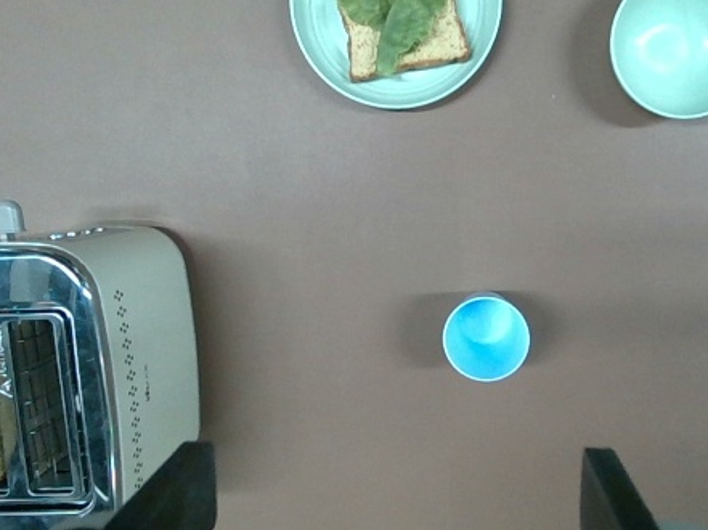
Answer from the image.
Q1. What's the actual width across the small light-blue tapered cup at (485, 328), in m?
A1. 0.084 m.

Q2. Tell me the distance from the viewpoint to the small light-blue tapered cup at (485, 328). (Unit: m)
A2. 0.622 m.

